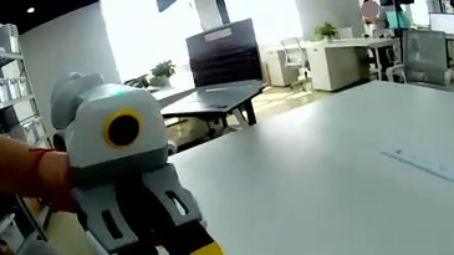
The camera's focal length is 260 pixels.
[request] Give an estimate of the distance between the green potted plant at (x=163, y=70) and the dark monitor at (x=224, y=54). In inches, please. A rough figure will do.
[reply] about 92 inches
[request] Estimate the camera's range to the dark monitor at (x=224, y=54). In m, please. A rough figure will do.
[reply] about 0.95 metres
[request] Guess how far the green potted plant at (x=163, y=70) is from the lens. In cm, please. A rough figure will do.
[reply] about 314 centimetres
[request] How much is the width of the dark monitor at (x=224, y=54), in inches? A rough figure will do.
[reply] about 8 inches
